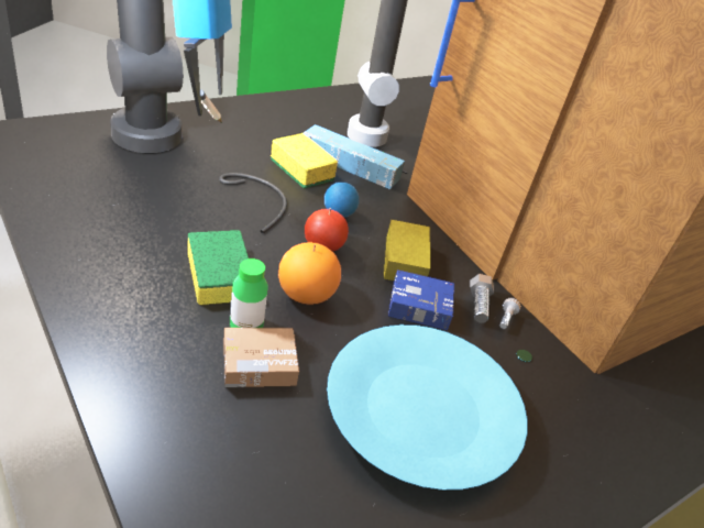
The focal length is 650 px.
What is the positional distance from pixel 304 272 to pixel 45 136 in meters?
0.570

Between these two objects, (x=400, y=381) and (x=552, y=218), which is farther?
(x=552, y=218)

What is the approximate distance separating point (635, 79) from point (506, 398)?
1.313 ft

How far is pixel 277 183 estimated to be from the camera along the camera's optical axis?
1.105 metres

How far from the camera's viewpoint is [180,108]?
1.249 m

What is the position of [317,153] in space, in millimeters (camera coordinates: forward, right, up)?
(1125, -60, 192)

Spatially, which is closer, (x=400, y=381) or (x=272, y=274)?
(x=400, y=381)

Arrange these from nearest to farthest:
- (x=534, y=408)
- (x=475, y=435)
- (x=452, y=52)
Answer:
(x=475, y=435) → (x=534, y=408) → (x=452, y=52)

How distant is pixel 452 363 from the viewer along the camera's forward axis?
83.2 centimetres

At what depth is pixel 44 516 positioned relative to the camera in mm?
1503

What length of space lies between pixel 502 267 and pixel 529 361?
0.169m

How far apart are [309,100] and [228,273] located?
2.082 ft

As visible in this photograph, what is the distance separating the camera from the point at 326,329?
85.4cm

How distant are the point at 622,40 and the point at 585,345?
39.4 centimetres

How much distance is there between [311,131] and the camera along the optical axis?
1.185 metres

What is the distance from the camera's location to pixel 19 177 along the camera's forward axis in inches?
39.09

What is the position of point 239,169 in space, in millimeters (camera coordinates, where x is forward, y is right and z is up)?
(1116, -195, 162)

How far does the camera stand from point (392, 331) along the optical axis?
84.1cm

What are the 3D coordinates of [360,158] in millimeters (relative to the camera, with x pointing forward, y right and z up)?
(1146, 15, 186)

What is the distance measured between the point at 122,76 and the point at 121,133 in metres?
0.109

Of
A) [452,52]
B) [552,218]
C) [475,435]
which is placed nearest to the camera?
[475,435]

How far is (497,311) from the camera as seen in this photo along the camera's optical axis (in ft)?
3.089
